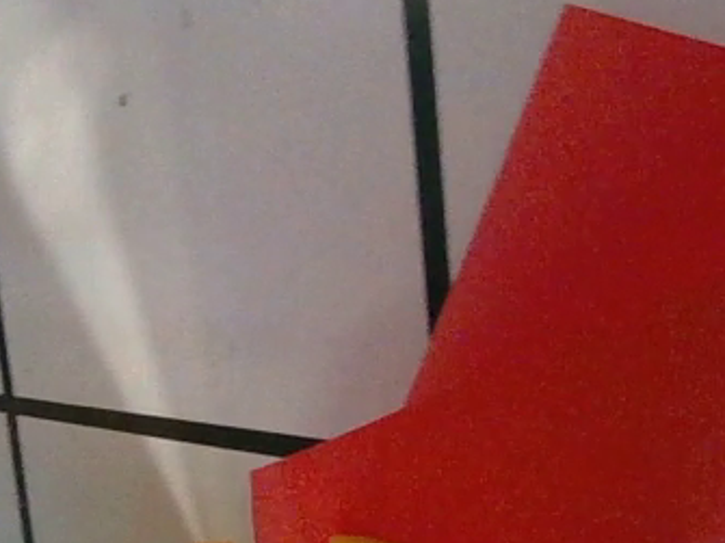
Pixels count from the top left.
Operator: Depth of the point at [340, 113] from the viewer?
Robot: Roughly 11.9 cm.
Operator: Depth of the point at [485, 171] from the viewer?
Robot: Roughly 11.0 cm.
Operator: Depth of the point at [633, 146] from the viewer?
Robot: Roughly 9.5 cm.
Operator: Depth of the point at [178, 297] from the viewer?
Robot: Roughly 14.0 cm.
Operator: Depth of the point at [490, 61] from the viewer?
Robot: Roughly 10.7 cm.
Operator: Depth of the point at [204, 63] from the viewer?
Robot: Roughly 13.0 cm.
